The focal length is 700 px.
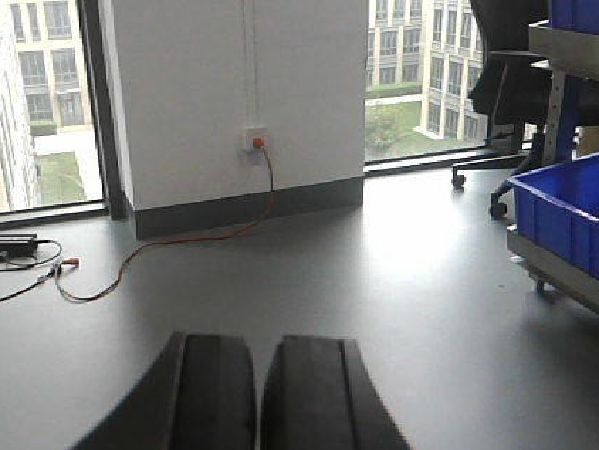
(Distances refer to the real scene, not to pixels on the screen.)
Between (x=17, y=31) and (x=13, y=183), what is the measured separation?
0.556 metres

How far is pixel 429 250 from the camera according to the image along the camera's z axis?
2.350 meters

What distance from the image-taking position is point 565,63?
1.740 m

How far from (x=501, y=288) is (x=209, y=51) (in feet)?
3.941

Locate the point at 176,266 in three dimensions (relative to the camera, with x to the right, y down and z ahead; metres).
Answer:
(-0.397, 0.134, 2.247)

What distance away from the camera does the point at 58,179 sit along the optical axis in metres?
2.626

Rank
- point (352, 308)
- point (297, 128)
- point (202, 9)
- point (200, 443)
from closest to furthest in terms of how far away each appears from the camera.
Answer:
1. point (200, 443)
2. point (352, 308)
3. point (202, 9)
4. point (297, 128)

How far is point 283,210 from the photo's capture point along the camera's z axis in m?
2.630

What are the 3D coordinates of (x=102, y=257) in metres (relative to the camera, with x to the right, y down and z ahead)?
(-0.662, 0.110, 2.321)

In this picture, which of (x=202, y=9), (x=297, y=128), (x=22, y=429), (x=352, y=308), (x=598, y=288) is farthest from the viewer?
(x=297, y=128)

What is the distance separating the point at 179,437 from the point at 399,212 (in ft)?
8.563

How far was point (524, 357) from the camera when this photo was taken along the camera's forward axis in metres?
1.773

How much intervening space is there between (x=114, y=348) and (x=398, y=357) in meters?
0.729

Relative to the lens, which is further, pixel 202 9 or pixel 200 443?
pixel 202 9

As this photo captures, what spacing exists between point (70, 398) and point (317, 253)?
990 mm

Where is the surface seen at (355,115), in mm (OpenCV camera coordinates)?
(207, -406, 2628)

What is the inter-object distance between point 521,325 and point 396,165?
1.287 m

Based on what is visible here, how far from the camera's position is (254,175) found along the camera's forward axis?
2543 mm

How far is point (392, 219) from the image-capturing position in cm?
260.5

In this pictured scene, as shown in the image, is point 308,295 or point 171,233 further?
point 171,233

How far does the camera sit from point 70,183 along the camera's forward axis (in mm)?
2647

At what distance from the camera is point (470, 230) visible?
98.40 inches

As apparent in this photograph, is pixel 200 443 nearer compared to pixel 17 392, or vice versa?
pixel 200 443
